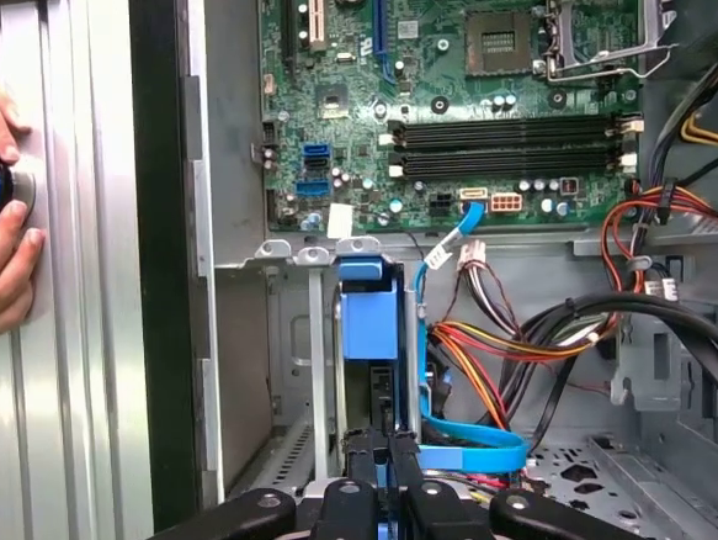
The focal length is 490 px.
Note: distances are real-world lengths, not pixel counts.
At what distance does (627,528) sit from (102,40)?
1.520 ft

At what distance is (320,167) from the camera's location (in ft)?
1.087

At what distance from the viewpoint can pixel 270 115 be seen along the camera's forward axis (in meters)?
0.338

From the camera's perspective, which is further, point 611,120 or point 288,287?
point 288,287

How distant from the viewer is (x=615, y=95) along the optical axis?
0.316 m

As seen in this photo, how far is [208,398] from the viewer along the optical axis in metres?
0.189

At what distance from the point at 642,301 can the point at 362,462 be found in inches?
7.45

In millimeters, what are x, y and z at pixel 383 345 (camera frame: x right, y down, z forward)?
(10, 30, 192)

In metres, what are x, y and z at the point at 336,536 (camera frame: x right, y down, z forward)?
(-0.004, 0.050, 0.090)

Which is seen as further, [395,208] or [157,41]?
[395,208]

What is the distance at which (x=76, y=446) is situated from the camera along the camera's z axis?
37.9cm

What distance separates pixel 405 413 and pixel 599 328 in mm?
150

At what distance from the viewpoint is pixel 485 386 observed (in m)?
0.274

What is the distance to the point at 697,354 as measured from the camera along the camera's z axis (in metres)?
0.225

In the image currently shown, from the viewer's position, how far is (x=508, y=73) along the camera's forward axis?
1.055 ft

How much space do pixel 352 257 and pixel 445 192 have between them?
154 millimetres

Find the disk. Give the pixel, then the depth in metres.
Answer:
(367, 333), 0.193 metres

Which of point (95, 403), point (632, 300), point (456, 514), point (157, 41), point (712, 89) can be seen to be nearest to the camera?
point (456, 514)
